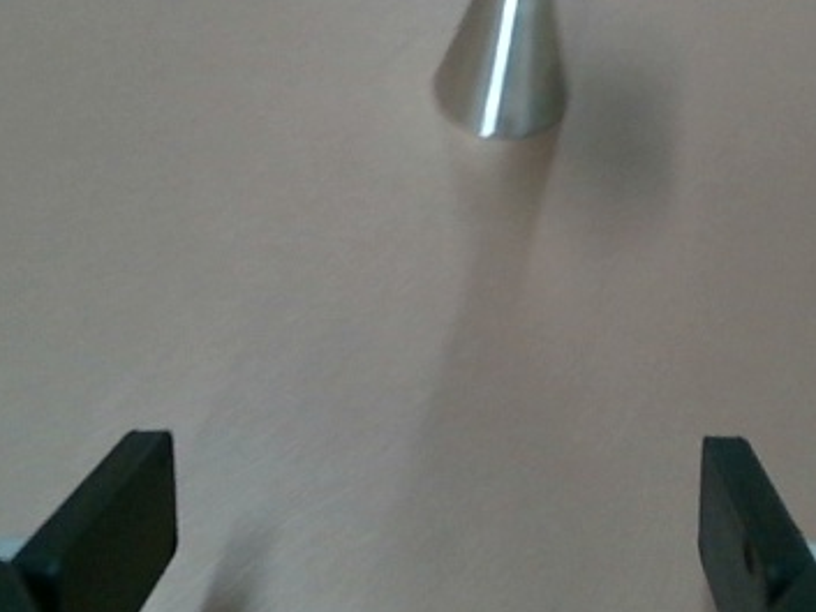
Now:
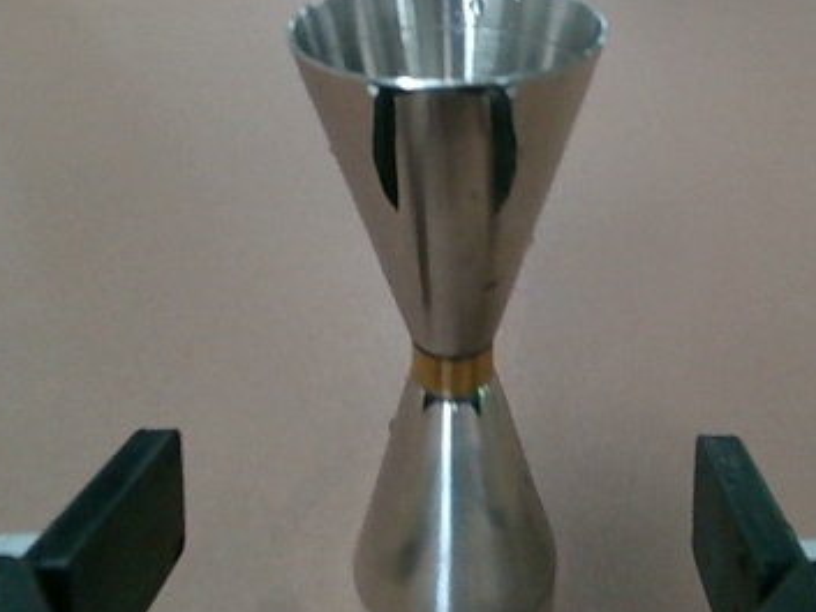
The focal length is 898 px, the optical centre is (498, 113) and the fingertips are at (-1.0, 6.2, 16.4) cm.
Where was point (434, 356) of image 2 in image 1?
out of view
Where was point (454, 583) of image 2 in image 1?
[500, 99]
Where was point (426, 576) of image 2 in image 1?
[482, 91]
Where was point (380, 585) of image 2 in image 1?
[450, 96]
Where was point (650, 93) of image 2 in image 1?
out of view
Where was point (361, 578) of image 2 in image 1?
[440, 88]
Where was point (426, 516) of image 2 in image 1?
[489, 53]
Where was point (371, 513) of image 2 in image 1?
[452, 45]
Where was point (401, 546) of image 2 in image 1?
[470, 68]
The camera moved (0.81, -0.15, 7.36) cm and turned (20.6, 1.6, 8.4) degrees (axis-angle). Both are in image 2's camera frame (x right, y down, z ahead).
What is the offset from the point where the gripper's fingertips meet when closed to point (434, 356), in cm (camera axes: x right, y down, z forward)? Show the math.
In image 1: out of view, so can't triangulate
Depth by eye ~ 15.0 cm
Right of the camera = (x - centre x) * depth / focal length = (434 - 498) * 15.0 / 898 = -1.1 cm
Down from the camera = (y - centre y) * depth / focal length = (356 - 113) * 15.0 / 898 = 4.1 cm
From the fingertips = (right, down, depth) - fingertips = (-1.1, 4.1, 15.0) - (-1.0, 6.2, 16.4) = (-0.1, -2.1, -1.4) cm
Would closing now pinch that exact spot? no
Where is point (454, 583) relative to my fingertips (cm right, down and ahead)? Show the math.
In image 1: (500, 99)
Lens distortion: small
Corrected for the turn = (500, 99) rotated by (-20.6, -1.6, -8.4) degrees = (497, 435)
Shift in y = 435 - 583 = -148 px
Pixels from centre = 435 - 113 = 322 px
Depth = (focal length * move down - pixels from centre * move ahead) / shift = (898 * (-0.15) - 322 * 7.36) / (-148) = (-134.7 - 2369.92) / (-148) = -2504.62 / (-148) = 16.9 cm
Right of the camera = (x - centre x) * depth / focal length = (454 - 498) * 16.9 / 898 = -0.8 cm
Down from the camera = (y - centre y) * depth / focal length = (583 - 113) * 16.9 / 898 = 8.8 cm
From the fingertips = (right, down, depth) - fingertips = (-0.8, 8.8, 16.9) - (-1.0, 6.2, 16.4) = (0.2, 2.6, 0.5) cm
Would closing now pinch that exact spot? no
